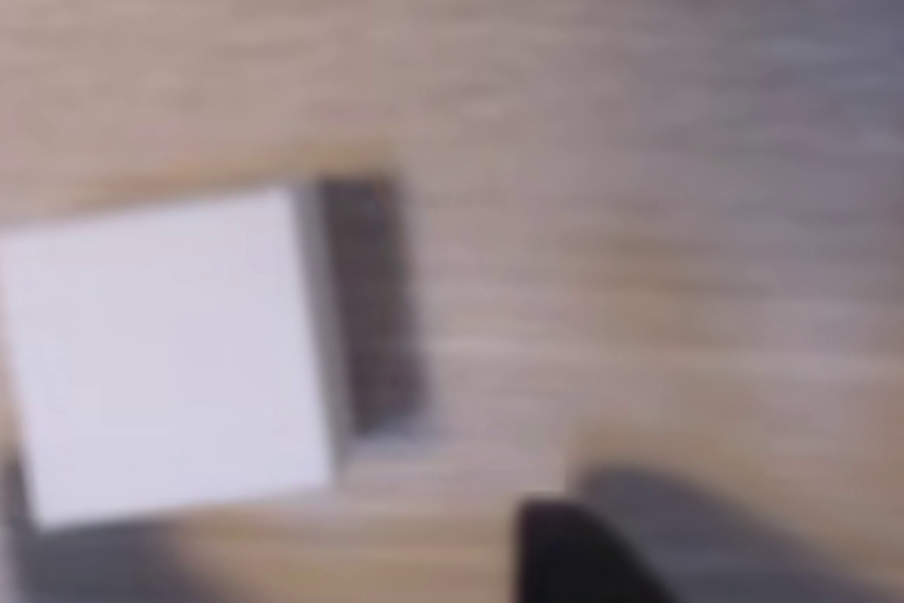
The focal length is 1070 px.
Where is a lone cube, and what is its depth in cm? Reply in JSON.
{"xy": [166, 352], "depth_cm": 11.8}
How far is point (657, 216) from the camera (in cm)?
13.3
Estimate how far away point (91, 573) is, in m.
0.141
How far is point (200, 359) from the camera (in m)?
0.118
